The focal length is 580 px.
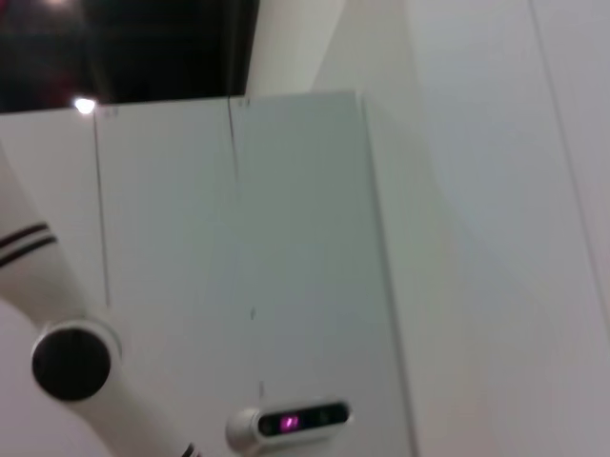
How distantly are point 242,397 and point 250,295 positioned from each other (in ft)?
0.747

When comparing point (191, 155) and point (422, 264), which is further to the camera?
point (191, 155)

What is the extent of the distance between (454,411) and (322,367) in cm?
33.5

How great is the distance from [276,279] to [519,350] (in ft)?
2.072

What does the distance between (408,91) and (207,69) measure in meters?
2.454

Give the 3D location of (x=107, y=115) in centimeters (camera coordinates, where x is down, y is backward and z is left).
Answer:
(-28.2, -142.3, 50.0)

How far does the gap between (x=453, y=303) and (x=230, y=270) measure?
54.3cm

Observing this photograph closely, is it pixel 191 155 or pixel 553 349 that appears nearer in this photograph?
pixel 553 349

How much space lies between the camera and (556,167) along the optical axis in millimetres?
741

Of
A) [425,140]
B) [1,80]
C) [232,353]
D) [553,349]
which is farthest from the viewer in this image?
[1,80]

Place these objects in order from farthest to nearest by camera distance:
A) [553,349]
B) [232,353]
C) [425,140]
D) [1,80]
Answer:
[1,80] > [232,353] > [425,140] > [553,349]

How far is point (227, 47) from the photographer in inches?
111.47

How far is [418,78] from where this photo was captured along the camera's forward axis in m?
1.086

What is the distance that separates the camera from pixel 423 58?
3.476 ft

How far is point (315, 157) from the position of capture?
1.414 metres

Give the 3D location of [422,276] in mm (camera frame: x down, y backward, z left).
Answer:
(93, -1158, -223)

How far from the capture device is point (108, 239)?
4.461 feet

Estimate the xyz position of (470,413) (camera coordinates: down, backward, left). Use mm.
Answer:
(321, -1019, -279)

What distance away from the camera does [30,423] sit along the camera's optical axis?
131.9 cm

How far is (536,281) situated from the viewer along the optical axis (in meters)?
0.804

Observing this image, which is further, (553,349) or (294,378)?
(294,378)

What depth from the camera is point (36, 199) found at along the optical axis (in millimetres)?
1375

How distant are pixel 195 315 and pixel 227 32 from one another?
1820mm
